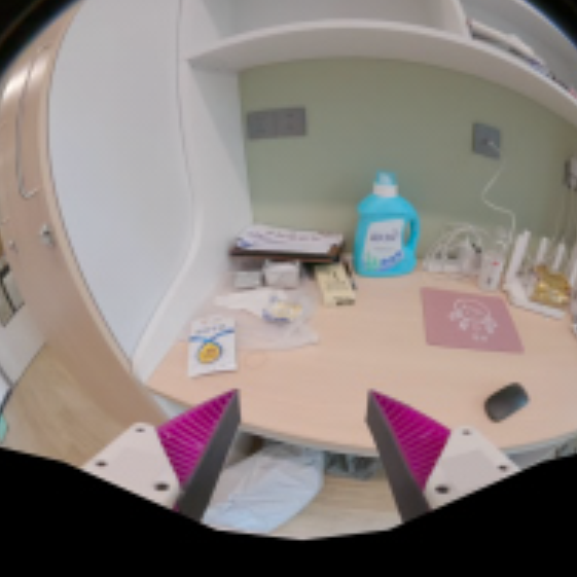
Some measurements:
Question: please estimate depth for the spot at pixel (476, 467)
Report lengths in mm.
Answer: Approximately 60 millimetres.

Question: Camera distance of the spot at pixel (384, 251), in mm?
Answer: The camera is 658 millimetres from the spot at pixel (384, 251).

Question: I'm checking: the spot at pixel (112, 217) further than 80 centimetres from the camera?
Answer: no

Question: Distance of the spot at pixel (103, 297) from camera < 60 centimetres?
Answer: yes

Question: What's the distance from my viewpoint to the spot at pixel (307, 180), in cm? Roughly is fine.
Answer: It's 75 centimetres away.

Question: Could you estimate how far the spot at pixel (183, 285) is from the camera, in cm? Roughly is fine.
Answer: Depth: 58 centimetres.

